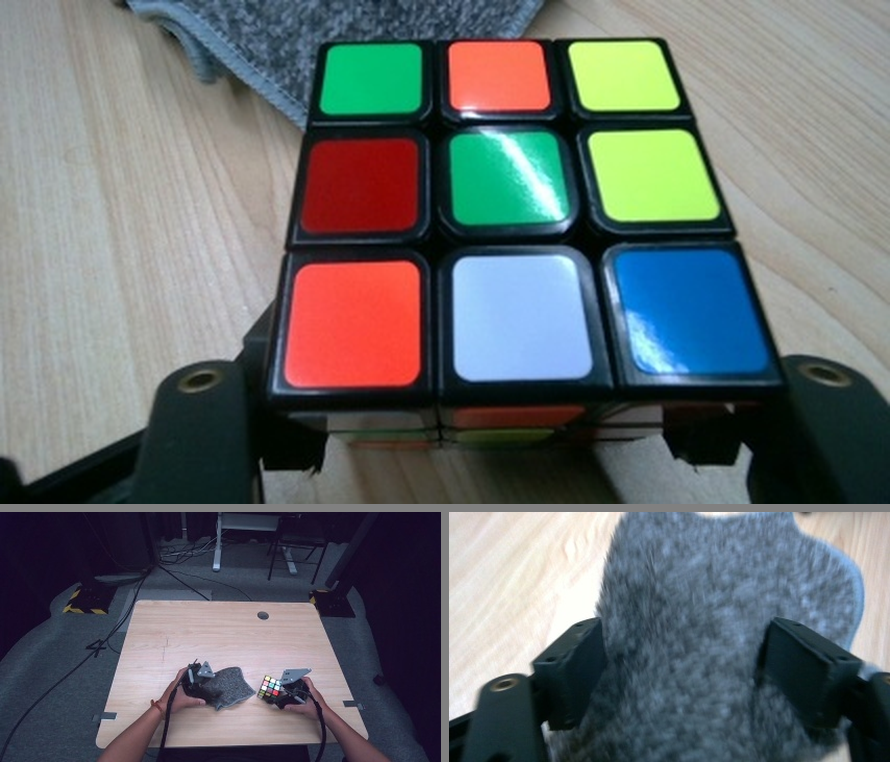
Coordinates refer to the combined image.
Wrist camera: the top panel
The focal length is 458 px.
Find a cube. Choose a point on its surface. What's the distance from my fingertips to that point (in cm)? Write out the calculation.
Where the fingertips would meet: pixel (480, 279), depth: about 11.2 cm
Cube: pixel (513, 210), depth: about 6.7 cm
Ahead = object depth - fingertip depth = 6.7 - 11.2 = -4.5 cm
Right of the fingertips: about 0.1 cm
Down from the fingertips: about -1.2 cm
Total distance = sqrt(ahead^2 + right^2 + down^2) = sqrt((-4.5)^2 + 0.1^2 + (-1.2)^2) = 4.7 cm
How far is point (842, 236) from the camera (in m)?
0.118
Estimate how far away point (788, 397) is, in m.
0.062
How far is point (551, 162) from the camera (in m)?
0.071
